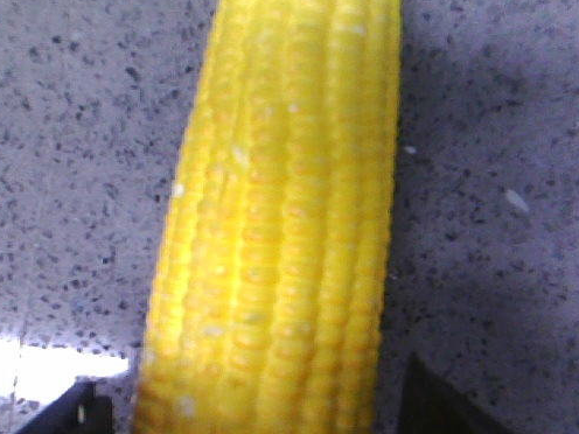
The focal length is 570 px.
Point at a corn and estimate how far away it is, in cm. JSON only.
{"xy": [253, 418], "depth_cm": 10.7}
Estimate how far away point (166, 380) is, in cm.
11.3
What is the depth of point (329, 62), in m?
0.114
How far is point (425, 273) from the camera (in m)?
0.153
